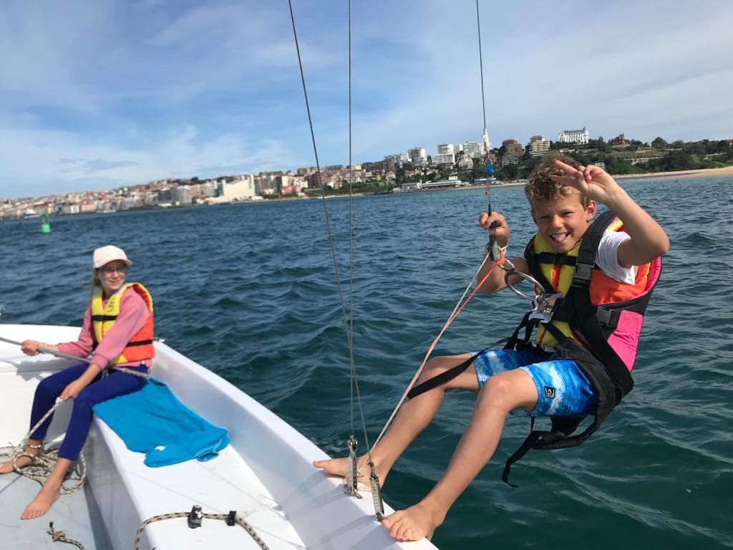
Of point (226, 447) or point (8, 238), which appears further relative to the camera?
point (8, 238)

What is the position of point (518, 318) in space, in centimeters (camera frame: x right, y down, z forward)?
(177, 50, 591)

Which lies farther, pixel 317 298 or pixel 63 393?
pixel 317 298

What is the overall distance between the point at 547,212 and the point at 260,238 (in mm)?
20740

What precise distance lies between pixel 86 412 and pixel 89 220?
77589mm

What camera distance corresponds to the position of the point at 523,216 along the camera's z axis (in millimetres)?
18984

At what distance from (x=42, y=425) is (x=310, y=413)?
183 cm

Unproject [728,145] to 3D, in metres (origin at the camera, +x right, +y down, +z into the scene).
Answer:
(52.66, -18.80, 74.00)

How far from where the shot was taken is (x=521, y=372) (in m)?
1.87

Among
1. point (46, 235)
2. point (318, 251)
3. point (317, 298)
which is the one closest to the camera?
point (317, 298)

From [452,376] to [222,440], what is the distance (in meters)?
1.35

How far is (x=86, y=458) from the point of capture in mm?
3217

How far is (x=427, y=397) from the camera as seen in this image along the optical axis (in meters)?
2.11

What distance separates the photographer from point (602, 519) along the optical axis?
2471mm

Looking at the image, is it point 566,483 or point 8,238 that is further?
point 8,238

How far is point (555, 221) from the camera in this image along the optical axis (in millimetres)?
2137

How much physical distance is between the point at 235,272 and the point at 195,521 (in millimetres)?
10557

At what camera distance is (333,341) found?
5867 millimetres

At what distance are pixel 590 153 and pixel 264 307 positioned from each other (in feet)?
20.6

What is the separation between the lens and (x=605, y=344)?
6.51ft

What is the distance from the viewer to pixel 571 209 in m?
2.12

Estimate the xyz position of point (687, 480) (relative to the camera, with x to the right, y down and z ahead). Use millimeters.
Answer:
(1709, 1096, 2707)

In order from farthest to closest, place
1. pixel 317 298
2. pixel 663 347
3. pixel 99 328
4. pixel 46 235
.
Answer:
pixel 46 235 > pixel 317 298 > pixel 663 347 > pixel 99 328
